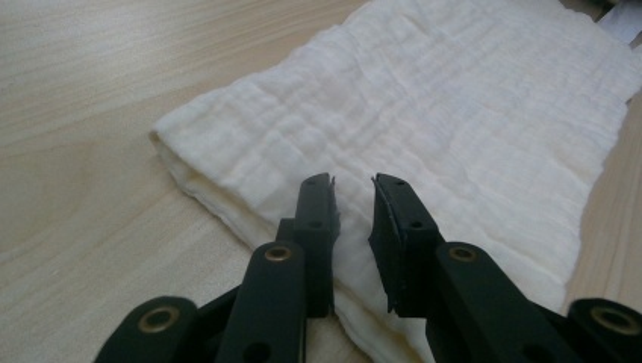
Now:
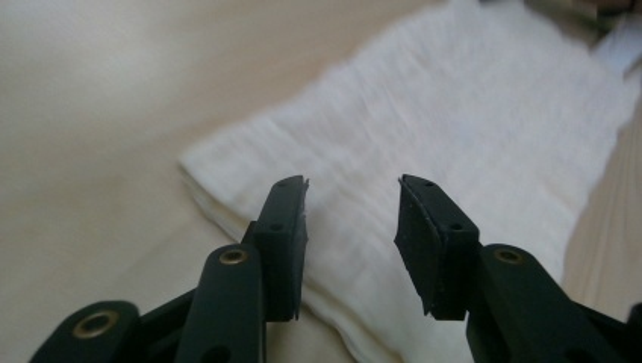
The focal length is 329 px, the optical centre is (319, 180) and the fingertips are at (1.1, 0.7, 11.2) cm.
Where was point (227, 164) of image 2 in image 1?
[208, 132]
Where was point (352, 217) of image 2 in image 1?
[348, 189]
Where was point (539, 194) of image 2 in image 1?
[549, 163]
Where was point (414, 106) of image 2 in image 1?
[412, 70]
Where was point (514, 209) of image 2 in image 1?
[522, 178]
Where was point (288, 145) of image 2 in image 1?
[275, 112]
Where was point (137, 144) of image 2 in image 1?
[108, 108]
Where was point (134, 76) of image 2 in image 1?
[112, 36]
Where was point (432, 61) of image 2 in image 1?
[430, 25]
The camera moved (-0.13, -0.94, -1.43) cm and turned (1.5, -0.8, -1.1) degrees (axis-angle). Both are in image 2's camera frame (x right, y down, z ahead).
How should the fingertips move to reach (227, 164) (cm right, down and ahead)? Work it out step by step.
In image 1: (208, 132)
Lens distortion: small
With the camera's turn undone = (208, 132) rotated by (-1.5, 0.8, 1.1) degrees = (214, 139)
Parallax in y = 139 - 164 = -25 px
Pixels from centre = 139 - 180 = -41 px
Depth = (focal length * move down - pixels from centre * move ahead) / parallax = (329 * (-0.94) - (-41) * (-1.43)) / (-25) = (-309.26 - 58.63) / (-25) = -367.89 / (-25) = 14.7 cm
Right of the camera = (x - centre x) * depth / focal length = (227 - 319) * 14.7 / 329 = -4.1 cm
Down from the camera = (y - centre y) * depth / focal length = (164 - 180) * 14.7 / 329 = -0.7 cm
From the fingertips = (right, down, depth) - fingertips = (-4.1, -0.7, 14.7) - (1.1, 0.7, 11.2) = (-5.2, -1.4, 3.5) cm
Between the fingers? no
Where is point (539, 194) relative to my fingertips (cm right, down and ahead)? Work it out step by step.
In image 1: (549, 163)
Lens distortion: small
With the camera's turn undone = (549, 163) rotated by (-1.5, 0.8, 1.1) degrees = (556, 176)
Parallax in y = 176 - 194 = -18 px
Pixels from centre = 176 - 180 = -4 px
Depth = (focal length * move down - pixels from centre * move ahead) / parallax = (329 * (-0.94) - (-4) * (-1.43)) / (-18) = (-309.26 - 5.72) / (-18) = -314.98 / (-18) = 17.5 cm
Right of the camera: about 11.9 cm
Down from the camera: about 0.7 cm
From the fingertips = (right, down, depth) - fingertips = (11.9, 0.7, 17.5) - (1.1, 0.7, 11.2) = (10.8, 0.0, 6.3) cm
Between the fingers? no
